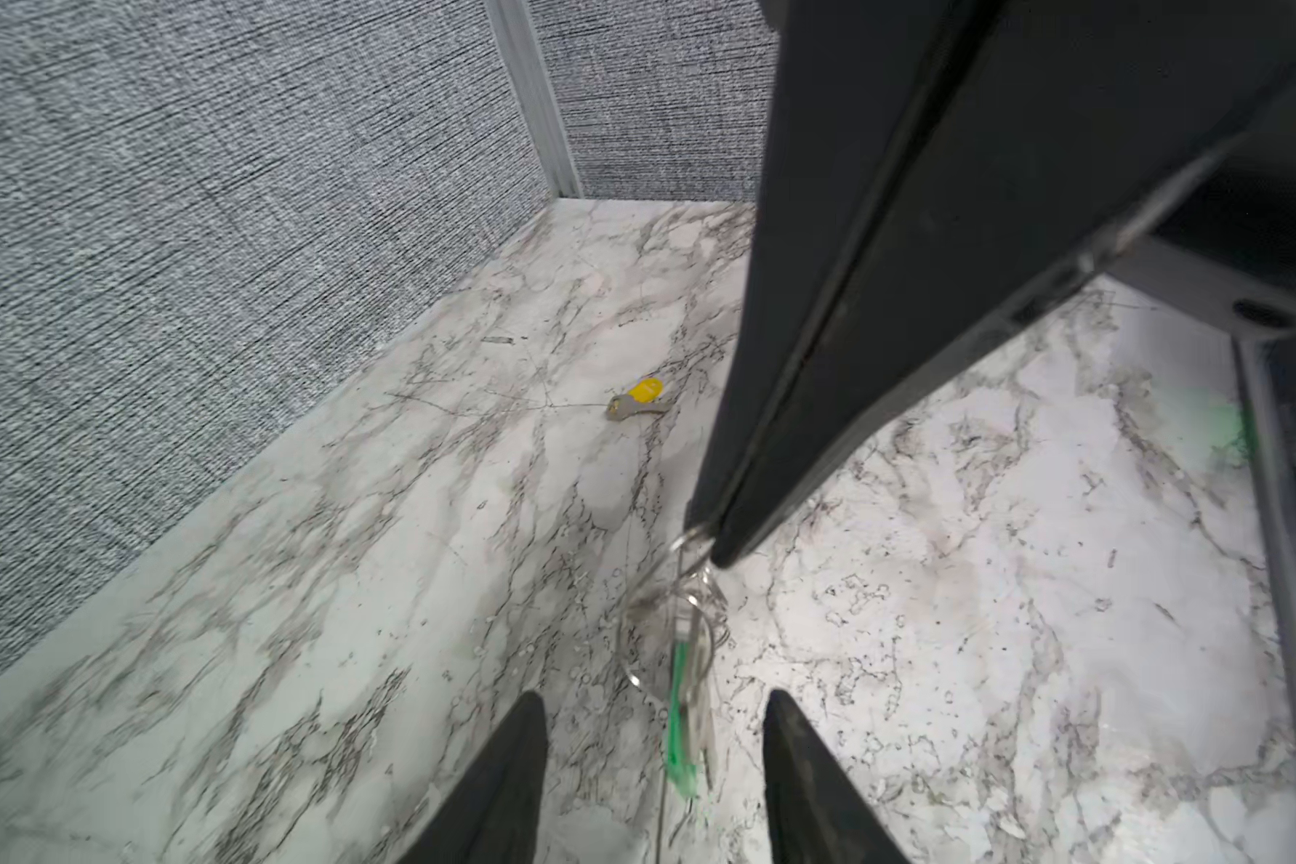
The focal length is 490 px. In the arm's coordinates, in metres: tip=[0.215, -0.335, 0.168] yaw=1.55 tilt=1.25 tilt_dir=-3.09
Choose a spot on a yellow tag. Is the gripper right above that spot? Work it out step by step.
Yellow tag: at (644, 393)
Going straight down, the gripper lands at: (727, 848)
Offset right in the picture ≈ -0.031 m
Offset up in the picture ≈ 0.278 m
Picture right, in the arm's axes = (cos(yaw), sin(yaw)) = (cos(1.55), sin(1.55)) = (0.021, 1.000)
Picture up, in the arm's axes = (-sin(yaw), cos(yaw)) = (-1.000, 0.021)
Move = offset right × picture right + offset up × picture up = -0.031 × (0.021, 1.000) + 0.278 × (-1.000, 0.021) = (-0.279, -0.025) m
Target = tip + move = (0.215, -0.335) + (-0.279, -0.025) = (-0.064, -0.360) m
Length of the move = √((-0.279)² + (-0.025)²) = 0.280 m
Lined up (within 0.02 m)? 0.280 ≥ 0.02, so no
